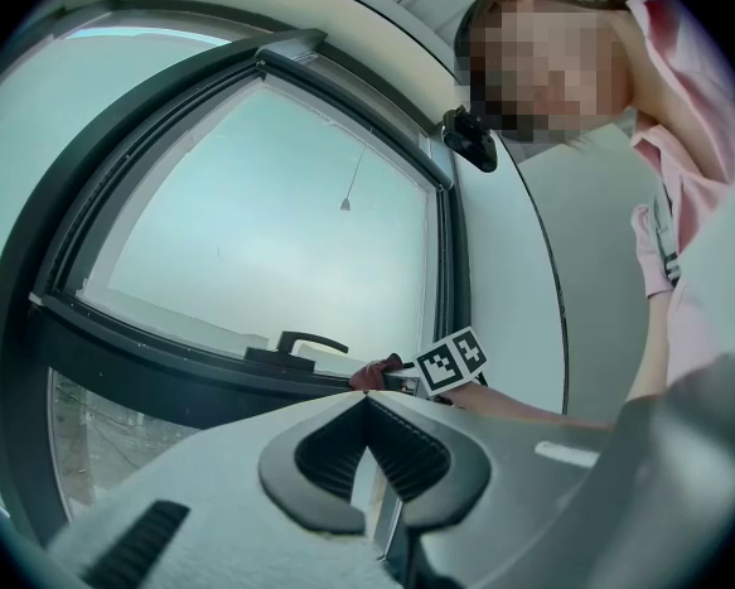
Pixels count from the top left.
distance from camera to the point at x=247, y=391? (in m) 0.218 m.
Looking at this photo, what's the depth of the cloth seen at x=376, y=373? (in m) 0.322 m.
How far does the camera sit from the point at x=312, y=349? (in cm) 35.4 cm.
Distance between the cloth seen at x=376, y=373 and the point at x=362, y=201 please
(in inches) 17.8 in.
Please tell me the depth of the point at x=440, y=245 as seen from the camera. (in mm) 618 mm.
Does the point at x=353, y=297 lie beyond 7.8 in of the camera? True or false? True.
